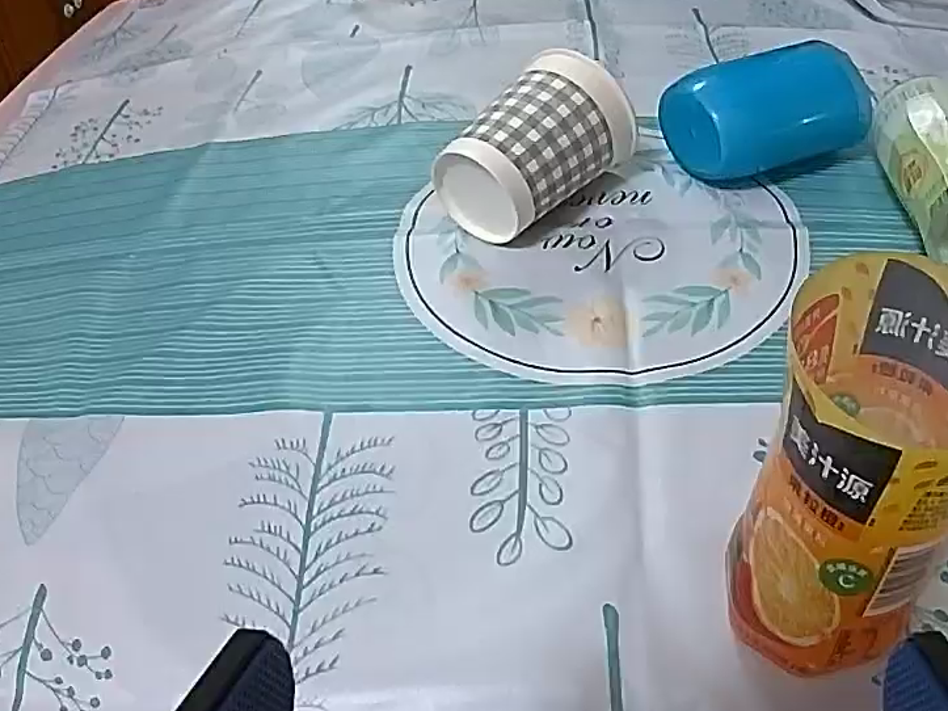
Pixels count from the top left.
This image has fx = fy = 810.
> If the grey checked cup at (539, 144) tows the orange juice-label cup at (887, 466) behind it, which way is the pair heading in the image, left or right?
Left
> If the grey checked cup at (539, 144) and the blue cup at (762, 109) swapped places, which one would move rightward in the picture, the blue cup at (762, 109) or the grey checked cup at (539, 144)?
The grey checked cup
> If you convert top-origin pixel y to y-up coordinates using y' = height - y, which has the smaller y', the grey checked cup at (539, 144) or the orange juice-label cup at (887, 466)?
The orange juice-label cup
> Which fits the blank to make this false, farther from or closer to: 'the grey checked cup at (539, 144) is ___ the camera than the orange juice-label cup at (887, 466)'?
Closer to
> If the gripper traveled in a straight line from the camera to each object, which trip would be longer, the orange juice-label cup at (887, 466) or the grey checked cup at (539, 144)?
The grey checked cup
